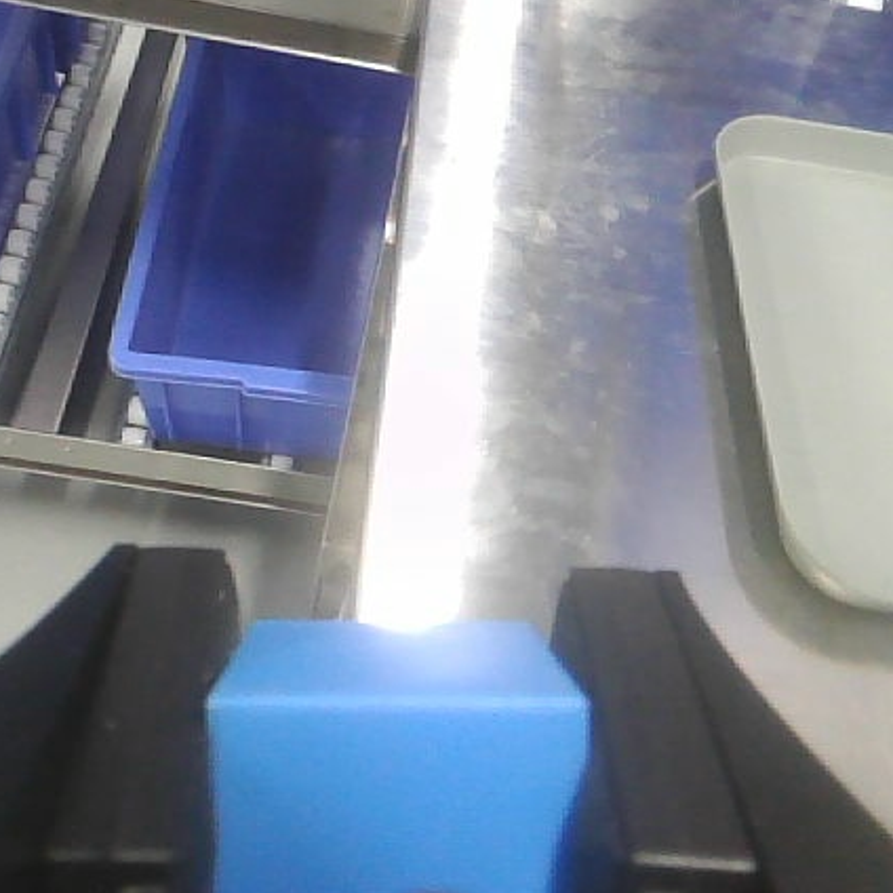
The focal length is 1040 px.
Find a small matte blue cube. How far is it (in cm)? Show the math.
Location: (394, 769)
Edges: (213, 790), (578, 790)
Apparent size = 578 - 213 = 365 px
Physical size ≈ 3.0 cm
Depth = focal length * physical size / apparent size = 1040 * 3.0 / 365 = 8.5 cm
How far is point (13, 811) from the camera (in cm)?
7.0
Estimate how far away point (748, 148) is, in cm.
42.7
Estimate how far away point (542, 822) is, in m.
0.085
